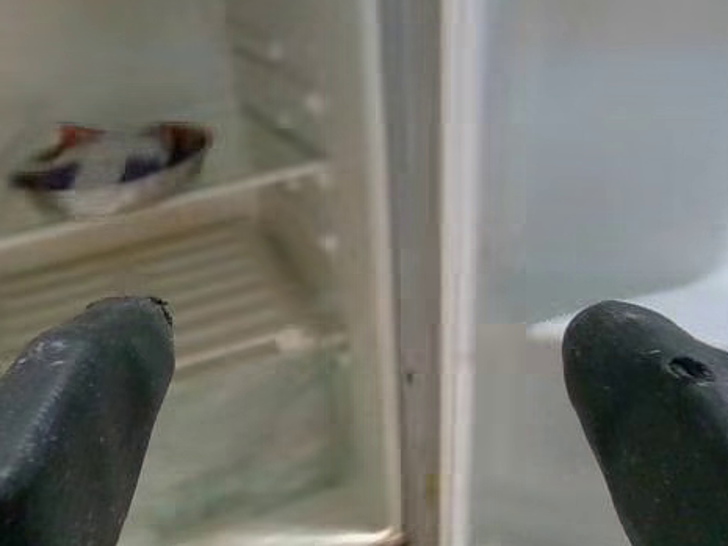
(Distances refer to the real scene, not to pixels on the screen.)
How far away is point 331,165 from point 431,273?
0.141 m

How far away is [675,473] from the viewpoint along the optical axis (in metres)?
0.074

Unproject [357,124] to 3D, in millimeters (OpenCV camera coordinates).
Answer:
(-5, -109, 473)

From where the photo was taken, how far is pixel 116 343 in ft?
0.258

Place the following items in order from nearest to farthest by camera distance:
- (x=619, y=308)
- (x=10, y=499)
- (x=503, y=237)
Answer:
(x=10, y=499) < (x=619, y=308) < (x=503, y=237)

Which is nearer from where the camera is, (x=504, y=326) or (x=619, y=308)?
(x=619, y=308)

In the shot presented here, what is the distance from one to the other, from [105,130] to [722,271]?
0.511m

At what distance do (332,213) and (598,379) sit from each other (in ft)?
1.602

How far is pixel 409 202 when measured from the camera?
447mm

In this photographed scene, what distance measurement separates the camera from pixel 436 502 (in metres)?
0.594

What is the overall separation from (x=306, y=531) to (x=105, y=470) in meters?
0.695

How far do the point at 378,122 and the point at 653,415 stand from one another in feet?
1.247

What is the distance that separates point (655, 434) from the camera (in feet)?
0.256

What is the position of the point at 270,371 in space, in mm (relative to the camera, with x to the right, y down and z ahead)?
(-95, 100, 637)

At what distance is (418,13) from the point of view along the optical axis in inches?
14.98

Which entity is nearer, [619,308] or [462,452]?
[619,308]

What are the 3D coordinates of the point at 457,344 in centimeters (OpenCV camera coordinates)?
(5.8, 4.5, 39.7)

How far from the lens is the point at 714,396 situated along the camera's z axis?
0.228ft

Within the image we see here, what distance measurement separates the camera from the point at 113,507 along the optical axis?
76mm

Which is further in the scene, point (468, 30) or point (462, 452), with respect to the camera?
point (462, 452)

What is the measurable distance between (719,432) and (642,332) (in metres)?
0.020

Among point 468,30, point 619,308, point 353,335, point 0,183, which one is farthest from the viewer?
point 353,335

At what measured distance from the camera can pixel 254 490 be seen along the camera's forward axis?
71.6 centimetres
